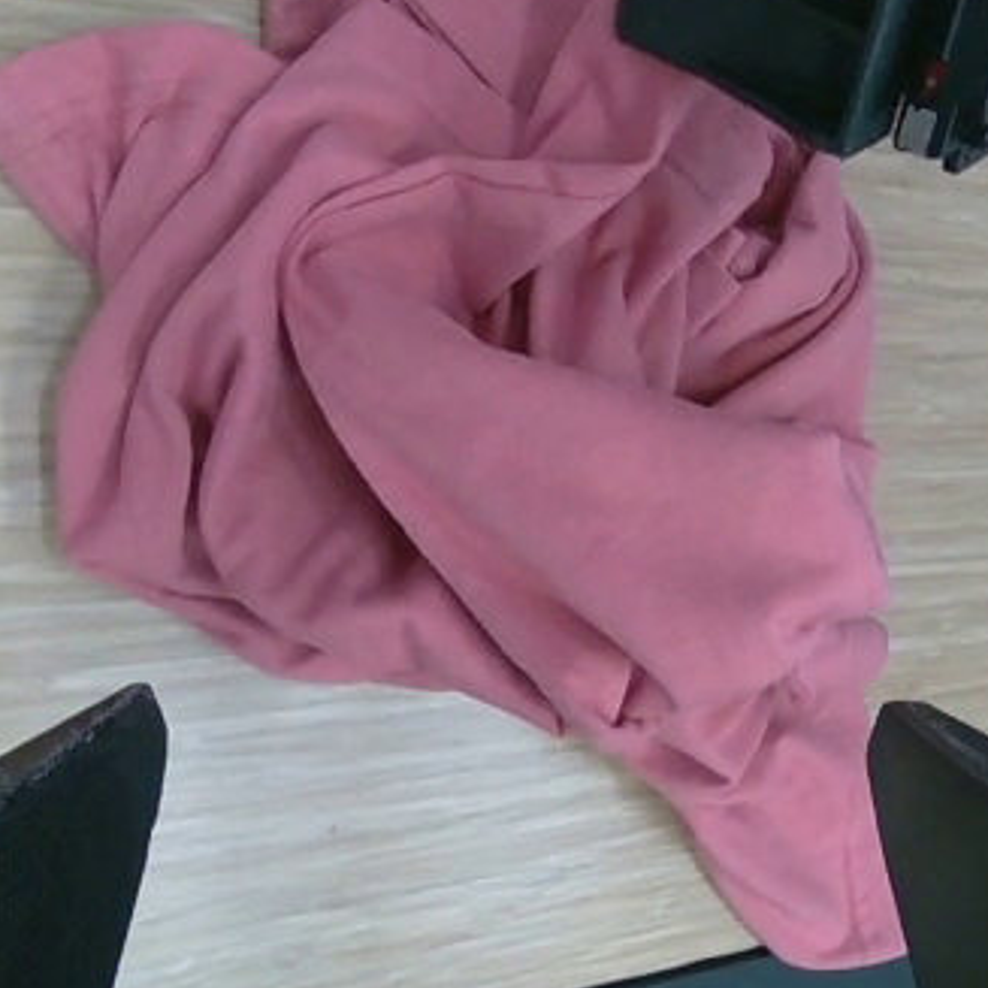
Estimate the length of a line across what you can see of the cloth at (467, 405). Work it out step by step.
True size ≈ 23.7 cm
Edges: (59, 425), (864, 386)
Apparent size = √((864 − 59)² + (425 − 386)²) = 806 px
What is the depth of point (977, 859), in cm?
11.4
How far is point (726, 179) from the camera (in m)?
0.326
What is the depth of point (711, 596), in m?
0.285
